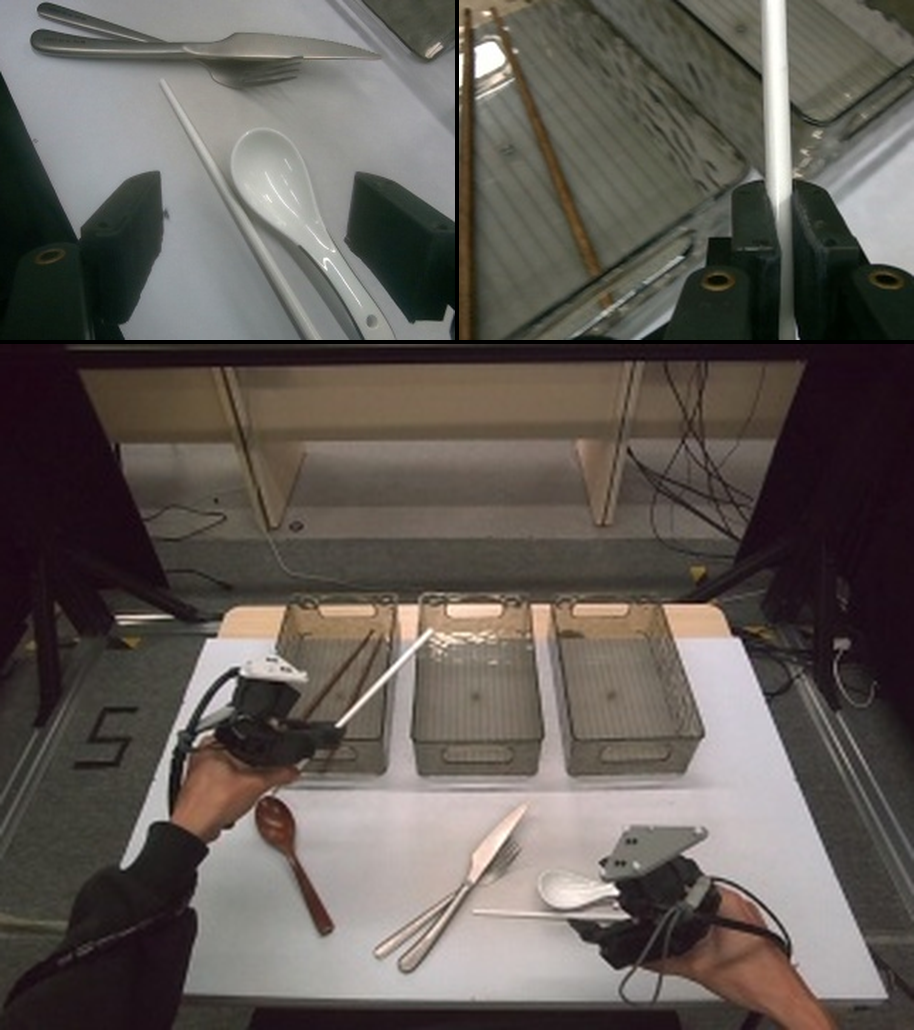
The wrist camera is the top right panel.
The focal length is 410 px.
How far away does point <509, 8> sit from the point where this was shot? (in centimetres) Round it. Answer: 33 centimeters
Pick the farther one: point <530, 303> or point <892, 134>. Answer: point <892, 134>
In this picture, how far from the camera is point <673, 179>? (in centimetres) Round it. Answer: 26 centimeters
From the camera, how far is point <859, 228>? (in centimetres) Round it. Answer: 24 centimeters
